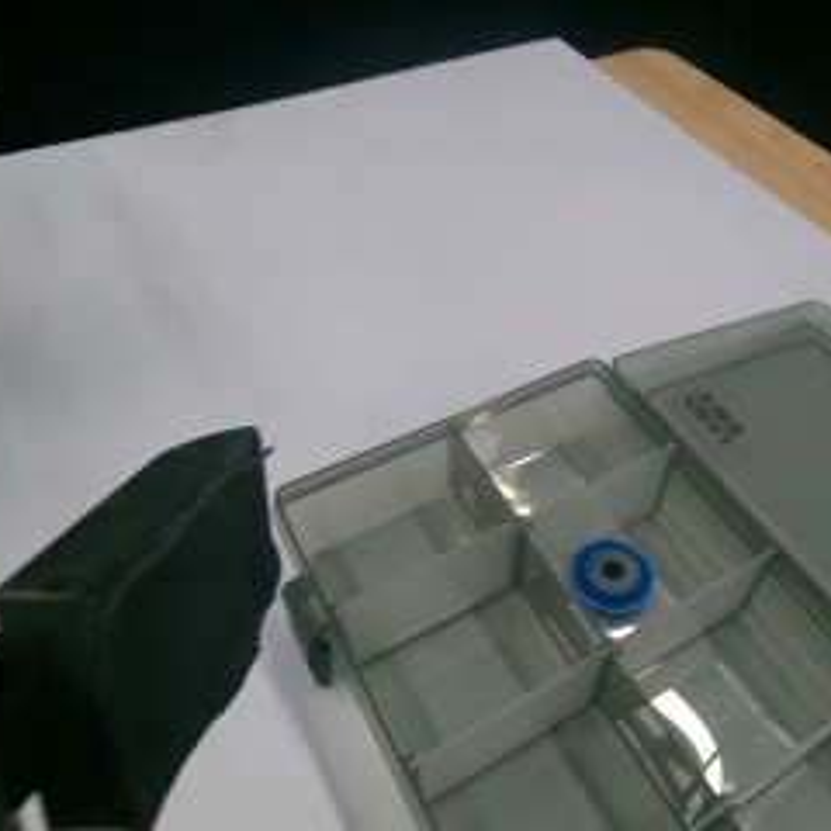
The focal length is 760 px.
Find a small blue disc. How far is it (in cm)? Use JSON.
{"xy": [611, 566], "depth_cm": 26.8}
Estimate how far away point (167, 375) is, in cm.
32.7
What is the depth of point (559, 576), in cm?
22.6
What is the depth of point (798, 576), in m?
0.234
